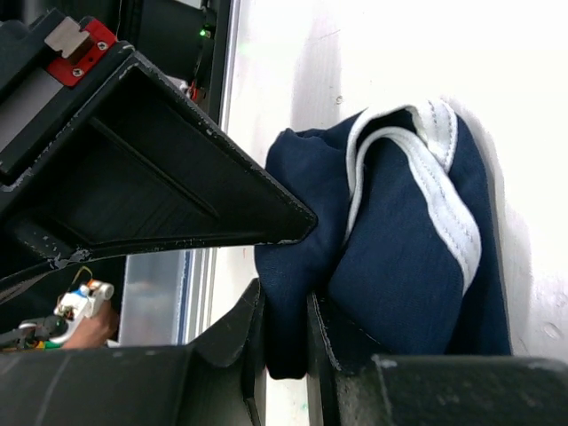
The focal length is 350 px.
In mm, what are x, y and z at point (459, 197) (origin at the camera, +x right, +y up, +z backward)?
(44, 6, -90)

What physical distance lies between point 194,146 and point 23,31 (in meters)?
0.052

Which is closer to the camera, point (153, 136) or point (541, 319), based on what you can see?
point (541, 319)

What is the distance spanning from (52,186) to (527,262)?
0.131 metres

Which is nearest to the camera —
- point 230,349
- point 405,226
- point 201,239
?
point 230,349

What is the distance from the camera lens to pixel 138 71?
10.0 centimetres

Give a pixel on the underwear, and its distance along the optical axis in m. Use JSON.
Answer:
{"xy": [399, 267], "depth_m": 0.098}

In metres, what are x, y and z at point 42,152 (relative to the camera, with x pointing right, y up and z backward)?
(-0.069, 0.019, -0.096)

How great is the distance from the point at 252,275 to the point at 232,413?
14.3 cm

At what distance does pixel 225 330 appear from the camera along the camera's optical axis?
0.089 meters

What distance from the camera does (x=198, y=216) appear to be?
120 mm

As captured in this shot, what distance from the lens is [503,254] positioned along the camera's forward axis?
86mm

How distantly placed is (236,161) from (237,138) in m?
0.147

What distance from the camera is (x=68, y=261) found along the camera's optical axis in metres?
0.105

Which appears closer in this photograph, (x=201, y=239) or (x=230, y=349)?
(x=230, y=349)

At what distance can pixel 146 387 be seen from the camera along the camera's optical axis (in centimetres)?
3.7

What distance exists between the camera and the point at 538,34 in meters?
0.084

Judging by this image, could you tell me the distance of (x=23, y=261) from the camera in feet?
0.352
